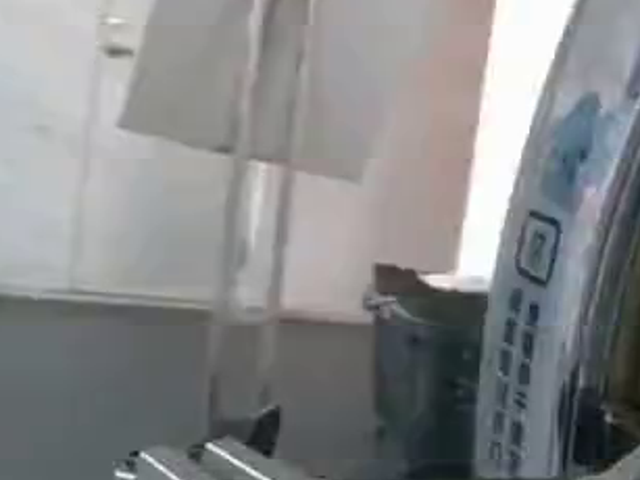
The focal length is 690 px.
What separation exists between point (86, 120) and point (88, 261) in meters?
0.647

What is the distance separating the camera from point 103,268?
337.9 cm

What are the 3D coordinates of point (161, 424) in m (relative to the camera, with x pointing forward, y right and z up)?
(1.795, -0.396, -0.467)

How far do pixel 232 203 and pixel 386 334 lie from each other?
0.496m

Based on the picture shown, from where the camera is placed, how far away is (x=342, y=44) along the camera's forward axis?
58.98 inches

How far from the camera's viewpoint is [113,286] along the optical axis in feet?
11.185

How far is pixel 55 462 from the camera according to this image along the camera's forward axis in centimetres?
148.7

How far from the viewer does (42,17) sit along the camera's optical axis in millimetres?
3147

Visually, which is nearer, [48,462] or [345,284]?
[48,462]

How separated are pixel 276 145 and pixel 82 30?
210.4cm

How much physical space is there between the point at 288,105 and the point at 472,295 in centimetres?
56.1

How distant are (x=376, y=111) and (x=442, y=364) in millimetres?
597

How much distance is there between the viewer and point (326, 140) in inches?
61.52

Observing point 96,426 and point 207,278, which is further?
point 207,278

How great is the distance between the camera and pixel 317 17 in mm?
1451

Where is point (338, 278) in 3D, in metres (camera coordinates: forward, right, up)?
(3.411, 0.099, -0.189)

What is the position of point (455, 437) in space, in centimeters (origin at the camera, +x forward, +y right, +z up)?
(145.9, 29.3, -42.5)

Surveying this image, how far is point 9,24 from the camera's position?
3.100 meters

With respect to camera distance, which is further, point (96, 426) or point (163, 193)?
point (163, 193)

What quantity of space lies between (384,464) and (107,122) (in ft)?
7.663

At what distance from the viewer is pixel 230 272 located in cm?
142.6
